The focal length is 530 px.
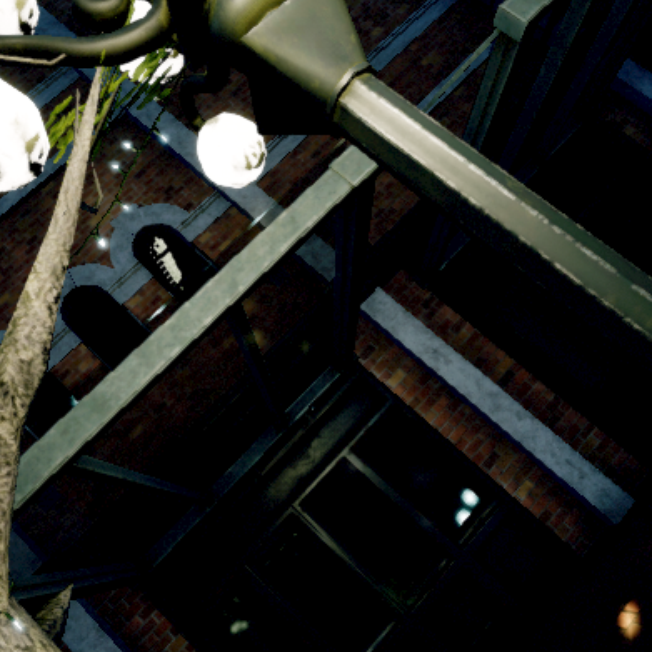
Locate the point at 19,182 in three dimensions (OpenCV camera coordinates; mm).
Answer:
(-715, -324, 1303)

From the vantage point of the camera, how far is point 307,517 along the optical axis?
16.0ft

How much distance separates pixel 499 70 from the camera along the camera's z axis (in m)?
3.25

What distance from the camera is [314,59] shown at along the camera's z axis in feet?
4.09

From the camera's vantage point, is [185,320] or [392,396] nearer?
[185,320]

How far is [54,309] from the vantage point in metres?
1.32

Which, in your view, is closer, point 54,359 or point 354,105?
point 354,105

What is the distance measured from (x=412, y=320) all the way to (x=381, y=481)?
1596 mm

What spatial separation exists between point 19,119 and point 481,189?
3.32 feet

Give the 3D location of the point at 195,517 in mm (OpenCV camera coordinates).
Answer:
(-1195, 1779, 4714)

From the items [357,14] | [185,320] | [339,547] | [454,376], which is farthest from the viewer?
[357,14]

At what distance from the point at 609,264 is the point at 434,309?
14.7 feet

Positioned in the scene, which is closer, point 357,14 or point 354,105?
point 354,105

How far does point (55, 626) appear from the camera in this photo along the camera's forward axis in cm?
125

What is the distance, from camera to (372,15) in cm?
697

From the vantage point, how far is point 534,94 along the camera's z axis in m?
4.31

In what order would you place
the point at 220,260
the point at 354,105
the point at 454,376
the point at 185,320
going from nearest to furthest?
1. the point at 354,105
2. the point at 185,320
3. the point at 454,376
4. the point at 220,260

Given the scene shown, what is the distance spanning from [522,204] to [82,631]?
4907 millimetres

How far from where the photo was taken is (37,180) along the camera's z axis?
238 inches

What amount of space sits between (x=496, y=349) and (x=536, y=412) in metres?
0.73

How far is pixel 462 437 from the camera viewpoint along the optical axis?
501 centimetres

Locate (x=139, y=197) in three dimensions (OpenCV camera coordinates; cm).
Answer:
(-203, -135, 605)

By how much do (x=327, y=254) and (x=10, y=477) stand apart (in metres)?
4.61
